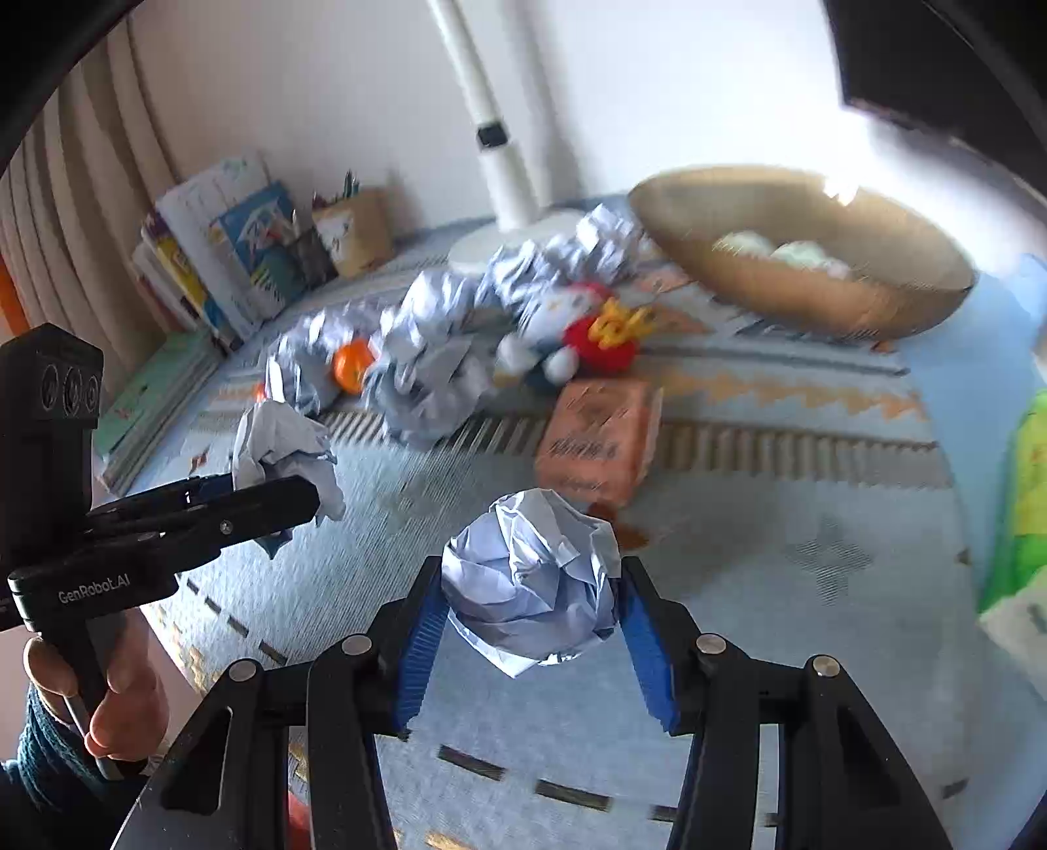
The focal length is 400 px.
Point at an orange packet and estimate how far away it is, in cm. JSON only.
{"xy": [598, 439], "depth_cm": 17.0}
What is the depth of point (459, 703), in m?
0.13
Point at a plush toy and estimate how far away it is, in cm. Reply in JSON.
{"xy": [576, 327], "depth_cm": 20.4}
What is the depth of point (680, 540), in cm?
15.2
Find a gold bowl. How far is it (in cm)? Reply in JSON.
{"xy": [752, 286], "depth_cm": 16.7}
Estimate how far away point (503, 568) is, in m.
0.10
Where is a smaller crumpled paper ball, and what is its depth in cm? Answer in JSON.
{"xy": [531, 580], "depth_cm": 9.0}
